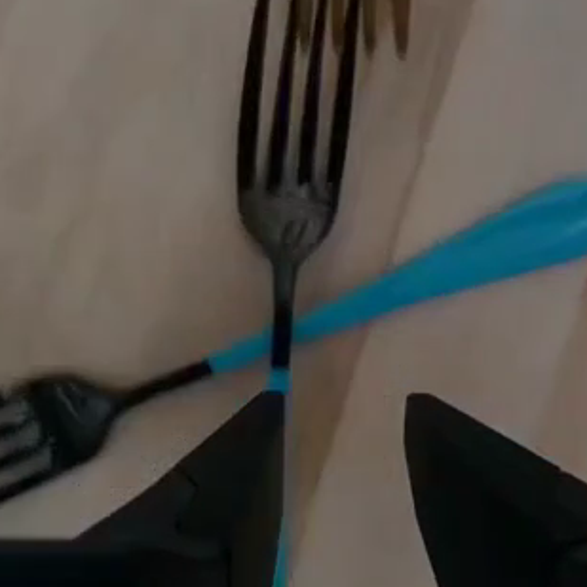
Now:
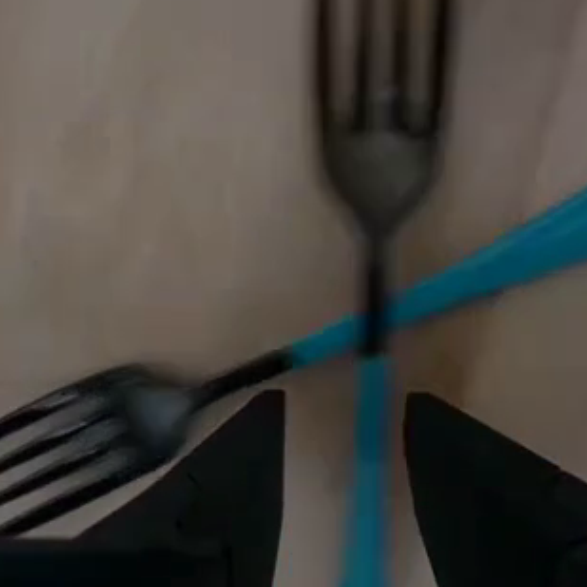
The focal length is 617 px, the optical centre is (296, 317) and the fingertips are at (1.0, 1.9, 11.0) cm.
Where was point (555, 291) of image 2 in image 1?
[413, 321]
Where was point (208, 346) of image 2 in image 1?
[126, 358]
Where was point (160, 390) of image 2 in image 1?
[89, 394]
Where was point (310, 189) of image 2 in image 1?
[228, 232]
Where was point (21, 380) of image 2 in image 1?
out of view
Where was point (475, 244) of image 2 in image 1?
[356, 281]
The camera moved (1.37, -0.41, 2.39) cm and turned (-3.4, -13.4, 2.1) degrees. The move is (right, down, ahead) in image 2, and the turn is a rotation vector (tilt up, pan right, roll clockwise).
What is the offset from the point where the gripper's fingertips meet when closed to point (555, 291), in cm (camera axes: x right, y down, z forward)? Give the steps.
Match in image 1: (413, 321)
Lens distortion: small
With the camera's turn undone = (413, 321) rotated by (3.4, 13.4, -2.1) degrees = (572, 276)
Disparity in x = 572 − 555 = 17 px
Pixels from centre = 572 − 296 = 276 px
Depth = (focal length × move right − pixels from centre × move ahead) / disparity = (617 × 1.37 − 276 × 2.39) / 17 = (845.29 − 659.64) / 17 = 185.65 / 17 = 10.9 cm
Right of the camera = (x − centre x) × depth / focal length = (555 − 296) × 10.9 / 617 = 4.6 cm
Down from the camera = (y − centre y) × depth / focal length = (291 − 317) × 10.9 / 617 = -0.5 cm
Offset = (right, down, depth) − fingertips = (4.6, -0.5, 10.9) − (1.0, 1.9, 11.0) = (3.6, -2.4, -0.1) cm
Between the fingers? no
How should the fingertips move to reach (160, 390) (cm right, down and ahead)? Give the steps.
Match in image 1: (89, 394)
Lens distortion: small
With the camera's turn undone = (89, 394) rotated by (3.4, 13.4, -2.1) degrees = (243, 359)
Disparity in x = 243 − 160 = 83 px
Pixels from centre = 243 − 296 = -53 px
Depth = (focal length × move right − pixels from centre × move ahead) / disparity = (617 × 1.37 − (-53) × 2.39) / 83 = (845.29 − (-126.67)) / 83 = 971.96 / 83 = 11.7 cm
Right of the camera = (x − centre x) × depth / focal length = (160 − 296) × 11.7 / 617 = -2.6 cm
Down from the camera = (y − centre y) × depth / focal length = (390 − 317) × 11.7 / 617 = 1.4 cm
Offset = (right, down, depth) − fingertips = (-2.6, 1.4, 11.7) − (1.0, 1.9, 11.0) = (-3.6, -0.5, 0.7) cm
Between the fingers? maybe
